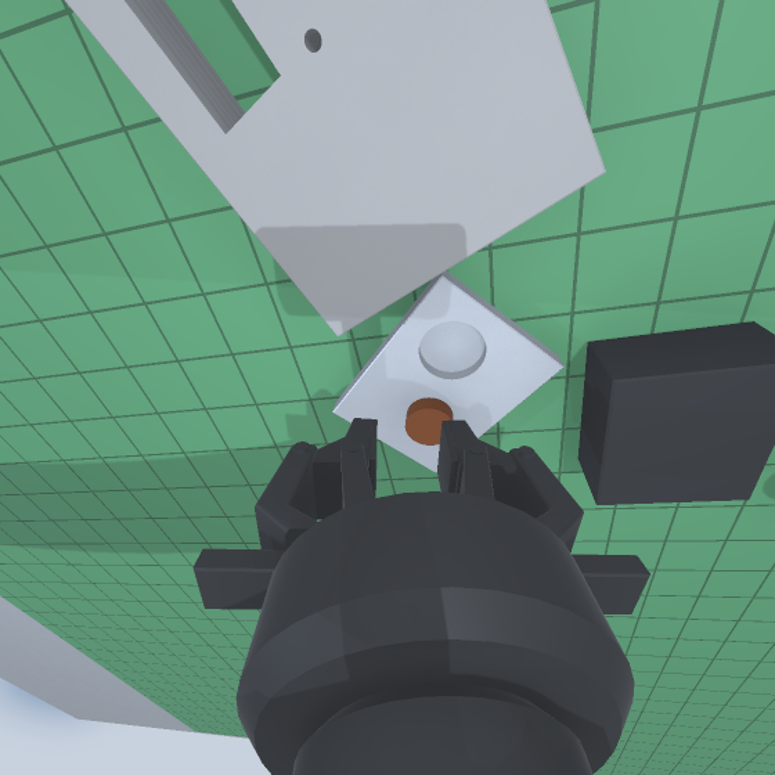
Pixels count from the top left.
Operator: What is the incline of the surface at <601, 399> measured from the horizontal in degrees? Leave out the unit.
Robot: 90
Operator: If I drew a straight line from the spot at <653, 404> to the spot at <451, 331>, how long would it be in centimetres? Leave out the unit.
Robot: 7.4
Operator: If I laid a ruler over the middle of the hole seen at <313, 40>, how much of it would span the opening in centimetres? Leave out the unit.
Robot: 0.4
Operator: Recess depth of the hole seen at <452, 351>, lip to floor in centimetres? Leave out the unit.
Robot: 0.6
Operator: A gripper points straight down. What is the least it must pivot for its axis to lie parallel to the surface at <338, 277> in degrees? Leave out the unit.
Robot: 90
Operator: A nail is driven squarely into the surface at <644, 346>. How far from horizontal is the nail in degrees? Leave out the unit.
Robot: 0
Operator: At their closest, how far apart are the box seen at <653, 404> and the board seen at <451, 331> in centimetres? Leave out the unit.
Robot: 1.0
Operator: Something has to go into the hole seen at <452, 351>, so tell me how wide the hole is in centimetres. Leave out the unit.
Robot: 2.6
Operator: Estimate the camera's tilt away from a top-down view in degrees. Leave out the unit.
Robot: 36
